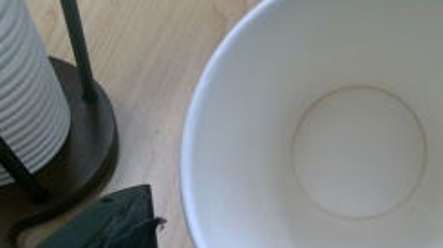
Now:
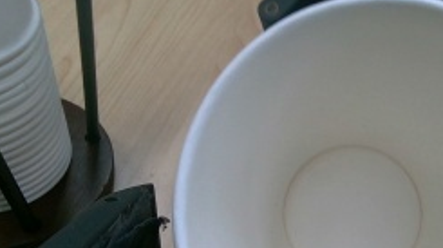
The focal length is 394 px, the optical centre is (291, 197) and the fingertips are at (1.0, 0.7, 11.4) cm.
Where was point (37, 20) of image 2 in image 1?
out of view
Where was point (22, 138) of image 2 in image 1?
[12, 106]
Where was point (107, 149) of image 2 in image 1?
[107, 108]
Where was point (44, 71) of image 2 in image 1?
[23, 28]
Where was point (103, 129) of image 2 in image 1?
[100, 87]
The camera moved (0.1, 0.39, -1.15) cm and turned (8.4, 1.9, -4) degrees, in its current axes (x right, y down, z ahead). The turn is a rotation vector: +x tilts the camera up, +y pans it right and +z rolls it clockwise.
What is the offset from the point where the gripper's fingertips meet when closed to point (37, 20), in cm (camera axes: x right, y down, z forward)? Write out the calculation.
Same point in image 1: out of view, so can't triangulate
Depth ≈ 15.5 cm
Right of the camera = (x - centre x) × depth / focal length = (37 - 291) × 15.5 / 394 = -10.0 cm
Down from the camera = (y - centre y) × depth / focal length = (20 - 197) × 15.5 / 394 = -7.0 cm
Offset = (right, down, depth) - fingertips = (-10.0, -7.0, 15.5) - (1.0, 0.7, 11.4) = (-11.0, -7.7, 4.1) cm
If I closed now, would that point be between the fingertips? no
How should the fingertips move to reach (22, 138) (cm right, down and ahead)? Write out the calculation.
Same point in image 1: (12, 106)
Lens distortion: small
Without the rotation = (12, 106) rotated by (-8.4, -1.9, 4) degrees = (5, 144)
Parallax in x = 5 - 22 = -17 px
Pixels from centre = 5 - 291 = -286 px
Depth = (focal length × move right - pixels from centre × move ahead) / parallax = (394 × 0.1 - (-286) × (-1.15)) / (-17) = (39.4 - 328.9) / (-17) = -289.5 / (-17) = 17.0 cm
Right of the camera = (x - centre x) × depth / focal length = (22 - 291) × 17.0 / 394 = -11.6 cm
Down from the camera = (y - centre y) × depth / focal length = (138 - 197) × 17.0 / 394 = -2.5 cm
Offset = (right, down, depth) - fingertips = (-11.6, -2.5, 17.0) - (1.0, 0.7, 11.4) = (-12.6, -3.2, 5.6) cm
If I closed now, would that point be between the fingertips? no
